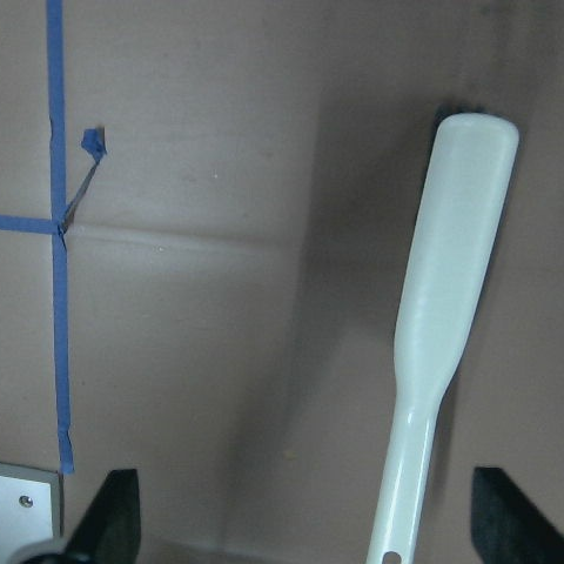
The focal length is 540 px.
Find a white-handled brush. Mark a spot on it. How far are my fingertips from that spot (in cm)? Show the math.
Where the fingertips would meet: at (309, 479), depth ~ 16.0 cm
White-handled brush: at (474, 149), depth ~ 25.8 cm
Ahead = object depth - fingertip depth = 25.8 - 16.0 = 9.8 cm
Right of the fingertips ~ 8.5 cm
Down from the fingertips ~ -12.1 cm
Straight-line distance = sqrt(ahead**2 + right**2 + down**2) = sqrt(9.8**2 + 8.5**2 + (-12.1)**2) = 17.7 cm
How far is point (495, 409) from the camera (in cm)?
35.8
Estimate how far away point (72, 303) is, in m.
0.374
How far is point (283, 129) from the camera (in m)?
0.325
